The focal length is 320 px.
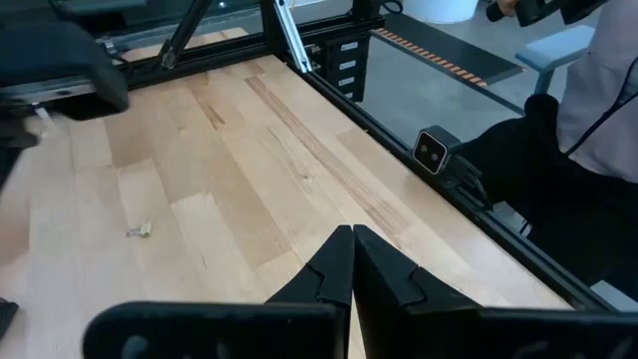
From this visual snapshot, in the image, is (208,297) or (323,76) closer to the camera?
(208,297)

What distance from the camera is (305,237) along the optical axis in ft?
1.124

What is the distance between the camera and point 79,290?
29.9cm

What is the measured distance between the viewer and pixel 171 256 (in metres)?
0.325

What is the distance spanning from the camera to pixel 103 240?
33.9cm

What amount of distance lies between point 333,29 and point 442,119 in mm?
1409

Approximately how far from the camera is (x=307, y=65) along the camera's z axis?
1.968 feet

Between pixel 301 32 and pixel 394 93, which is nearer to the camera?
pixel 301 32

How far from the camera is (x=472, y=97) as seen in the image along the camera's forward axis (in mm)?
2097

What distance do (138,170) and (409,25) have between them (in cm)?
312.2

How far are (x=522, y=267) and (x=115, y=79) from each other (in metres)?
0.371

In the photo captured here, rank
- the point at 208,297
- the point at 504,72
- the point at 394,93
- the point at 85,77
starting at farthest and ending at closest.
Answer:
1. the point at 504,72
2. the point at 394,93
3. the point at 208,297
4. the point at 85,77

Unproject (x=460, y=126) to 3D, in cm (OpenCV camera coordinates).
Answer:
(80.6, -33.1, 187.2)

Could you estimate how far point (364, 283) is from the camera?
0.272ft

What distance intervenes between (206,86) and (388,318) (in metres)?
0.578

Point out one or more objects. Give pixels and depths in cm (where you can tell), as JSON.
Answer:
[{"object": "person", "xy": [598, 100]}, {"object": "tiny scrap", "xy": [140, 231], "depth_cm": 34.6}]

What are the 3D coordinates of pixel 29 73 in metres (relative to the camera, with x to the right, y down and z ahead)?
(-0.128, -0.048, 0.139)

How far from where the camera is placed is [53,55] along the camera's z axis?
0.137 meters
